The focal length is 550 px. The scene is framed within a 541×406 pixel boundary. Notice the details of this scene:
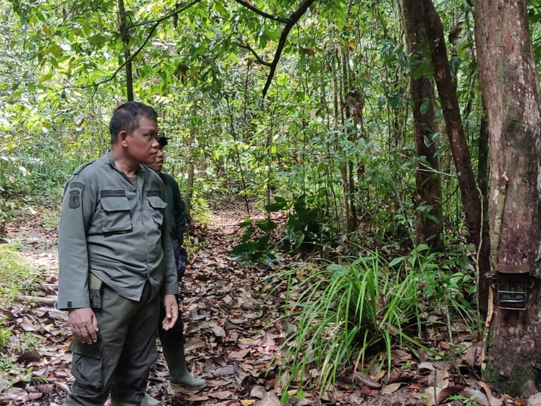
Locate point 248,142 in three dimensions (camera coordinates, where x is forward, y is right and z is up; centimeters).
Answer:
(1062, -43, 114)

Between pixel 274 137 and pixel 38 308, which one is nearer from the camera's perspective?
pixel 38 308

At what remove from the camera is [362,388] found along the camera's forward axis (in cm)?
394

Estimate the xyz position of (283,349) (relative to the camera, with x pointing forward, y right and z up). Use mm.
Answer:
(4679, 108, -1244)

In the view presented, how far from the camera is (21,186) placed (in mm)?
14294

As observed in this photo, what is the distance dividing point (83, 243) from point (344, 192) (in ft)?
15.4

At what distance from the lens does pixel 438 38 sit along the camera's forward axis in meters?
4.42

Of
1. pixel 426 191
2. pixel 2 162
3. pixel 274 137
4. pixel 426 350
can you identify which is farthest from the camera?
pixel 2 162

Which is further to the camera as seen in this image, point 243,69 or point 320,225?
point 243,69

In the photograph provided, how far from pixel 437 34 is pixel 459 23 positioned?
67.8 inches

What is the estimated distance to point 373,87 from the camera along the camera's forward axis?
6.75 meters

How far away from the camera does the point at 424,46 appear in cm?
501

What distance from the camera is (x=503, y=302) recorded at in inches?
136

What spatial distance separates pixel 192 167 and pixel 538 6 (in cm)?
777

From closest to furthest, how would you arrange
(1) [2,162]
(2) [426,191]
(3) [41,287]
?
(2) [426,191] < (3) [41,287] < (1) [2,162]

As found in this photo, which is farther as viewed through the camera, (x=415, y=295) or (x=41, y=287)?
(x=41, y=287)

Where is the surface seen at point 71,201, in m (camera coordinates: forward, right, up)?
(2.95, -1.07, 0.01)

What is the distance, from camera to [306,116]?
8575mm

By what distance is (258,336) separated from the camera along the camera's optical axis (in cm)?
535

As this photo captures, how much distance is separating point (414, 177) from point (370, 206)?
109cm

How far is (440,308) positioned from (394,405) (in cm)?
128

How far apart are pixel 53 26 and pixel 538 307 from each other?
5.29 m

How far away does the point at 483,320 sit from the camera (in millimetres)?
4134
